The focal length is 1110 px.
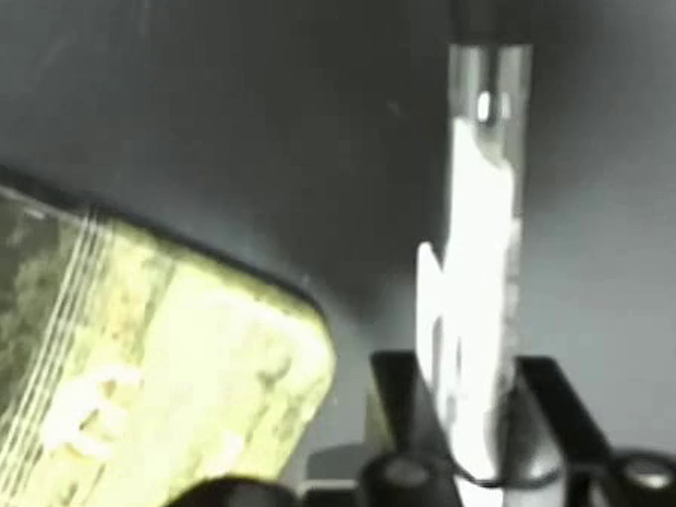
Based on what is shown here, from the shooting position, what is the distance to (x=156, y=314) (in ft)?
0.638

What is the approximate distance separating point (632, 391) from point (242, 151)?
0.091 meters

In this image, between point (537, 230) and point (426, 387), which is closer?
point (426, 387)

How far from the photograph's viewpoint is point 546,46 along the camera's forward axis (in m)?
0.189

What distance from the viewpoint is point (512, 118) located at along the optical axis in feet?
0.487

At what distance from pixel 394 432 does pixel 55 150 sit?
8.1cm

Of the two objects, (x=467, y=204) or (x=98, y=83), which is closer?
(x=467, y=204)

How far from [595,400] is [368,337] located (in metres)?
0.048

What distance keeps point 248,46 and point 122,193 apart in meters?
0.034

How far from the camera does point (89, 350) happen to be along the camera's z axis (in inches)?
7.72

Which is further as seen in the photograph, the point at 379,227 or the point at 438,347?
the point at 379,227

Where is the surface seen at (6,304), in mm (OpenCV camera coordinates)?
(-58, 9, 191)

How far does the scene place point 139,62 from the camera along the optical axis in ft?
0.603

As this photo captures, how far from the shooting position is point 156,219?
0.196 metres

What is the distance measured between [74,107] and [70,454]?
2.58 inches

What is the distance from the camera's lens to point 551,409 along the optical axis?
14.9 centimetres

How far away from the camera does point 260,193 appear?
19.5cm

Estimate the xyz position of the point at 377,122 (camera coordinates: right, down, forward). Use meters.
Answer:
(0.007, -0.022, 0.192)

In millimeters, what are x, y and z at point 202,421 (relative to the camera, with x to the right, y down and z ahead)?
(-25, 32, 204)

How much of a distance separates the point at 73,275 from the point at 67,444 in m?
0.035

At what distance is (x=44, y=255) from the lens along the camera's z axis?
0.188 m
